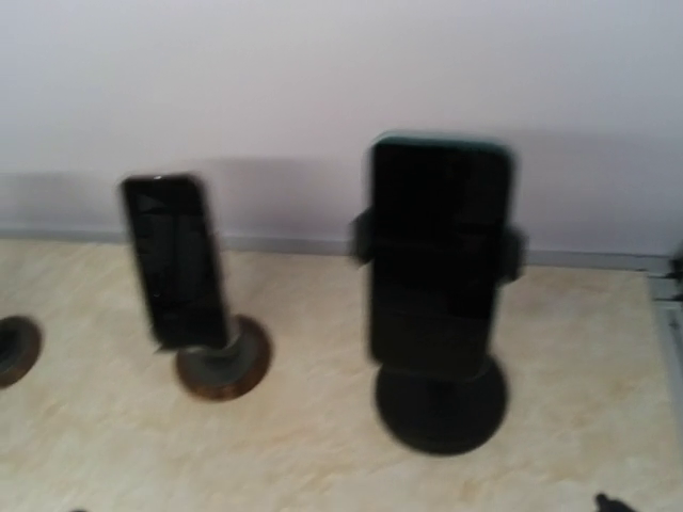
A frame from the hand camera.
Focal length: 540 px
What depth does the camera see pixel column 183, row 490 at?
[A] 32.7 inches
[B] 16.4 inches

[B]

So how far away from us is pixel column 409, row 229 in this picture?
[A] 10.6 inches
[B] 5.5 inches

[A]

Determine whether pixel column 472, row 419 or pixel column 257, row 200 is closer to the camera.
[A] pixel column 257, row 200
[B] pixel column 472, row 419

[B]

